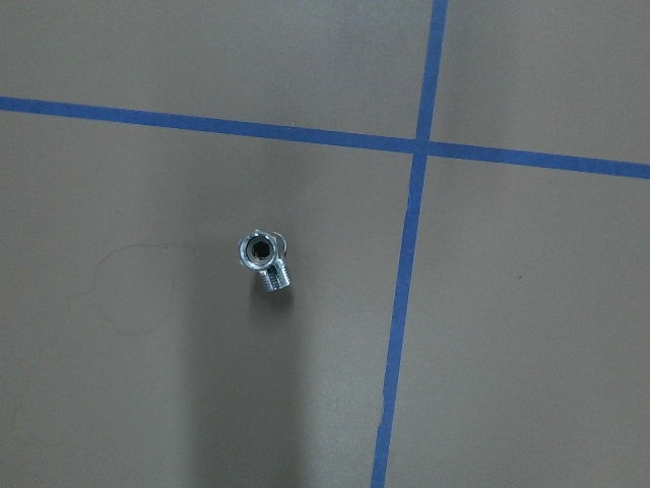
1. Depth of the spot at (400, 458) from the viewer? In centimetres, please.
Depth: 34.7 cm.
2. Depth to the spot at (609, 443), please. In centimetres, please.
Roughly 33.7 cm from the viewpoint.
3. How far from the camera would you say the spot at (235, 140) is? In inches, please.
It's roughly 13.4 in from the lens.
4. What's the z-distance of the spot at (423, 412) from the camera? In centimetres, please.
It's roughly 34.4 cm from the lens.
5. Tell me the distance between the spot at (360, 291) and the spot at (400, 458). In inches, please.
About 5.0 in, straight-line.
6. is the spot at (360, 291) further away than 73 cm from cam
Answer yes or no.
No.
